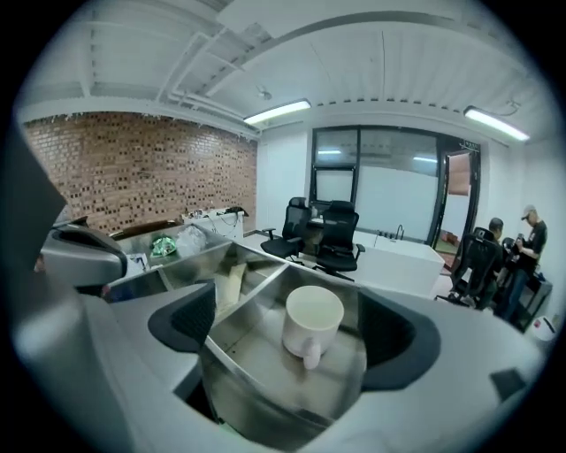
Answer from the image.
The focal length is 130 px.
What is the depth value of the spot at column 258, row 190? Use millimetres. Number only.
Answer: 3263
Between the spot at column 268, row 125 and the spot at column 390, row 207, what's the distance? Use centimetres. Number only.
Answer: 304.8
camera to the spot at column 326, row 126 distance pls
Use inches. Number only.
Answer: 93.2
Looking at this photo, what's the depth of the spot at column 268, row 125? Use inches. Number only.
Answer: 100.7
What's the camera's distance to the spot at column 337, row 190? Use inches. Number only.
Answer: 103.5
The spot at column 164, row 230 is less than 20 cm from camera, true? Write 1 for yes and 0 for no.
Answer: 0
